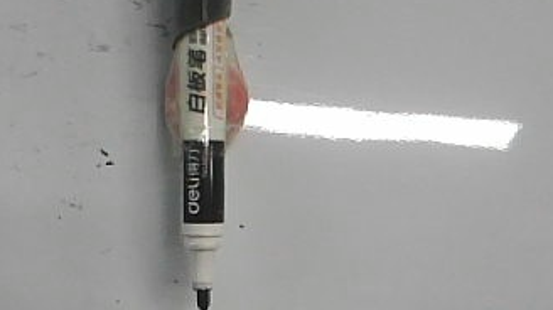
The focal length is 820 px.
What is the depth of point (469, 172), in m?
0.31
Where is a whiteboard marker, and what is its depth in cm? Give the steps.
Position in the image: (203, 85)
Edges: (176, 100), (227, 99)
Size in the image = sqrt((227 - 176)**2 + (100 - 99)**2) = 51 px
Real size ~ 1.7 cm
Distance = focal length * real size / size in the image = 820 * 1.7 / 51 = 27.3 cm
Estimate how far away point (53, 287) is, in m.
0.30
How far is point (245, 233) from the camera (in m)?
0.30
